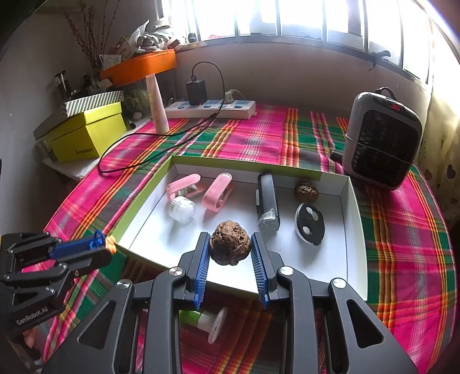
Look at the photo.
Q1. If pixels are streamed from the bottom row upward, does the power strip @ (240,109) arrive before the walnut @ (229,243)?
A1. no

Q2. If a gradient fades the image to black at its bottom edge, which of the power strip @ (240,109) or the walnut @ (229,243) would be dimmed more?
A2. the walnut

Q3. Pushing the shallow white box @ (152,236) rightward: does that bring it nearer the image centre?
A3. yes

